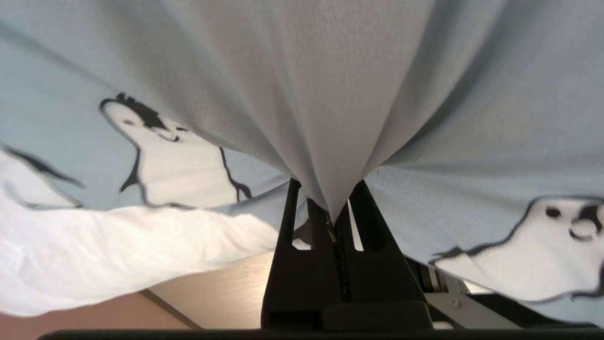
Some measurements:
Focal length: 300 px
- Looking at this photo, what's the depth of the spot at <218, 230>? Answer in a sentence.
- I'd say 406 mm.
- Figure out whether the spot at <156, 264> or the spot at <232, 227> is nearer the camera. Tell me briefly.
- The spot at <232, 227>.
- farther from camera: the spot at <55, 282> or the spot at <96, 263>? Answer in a sentence.
- My answer is the spot at <55, 282>.
- Is the spot at <133, 252> in front of the spot at <435, 288>, as seen from the camera?
- No.
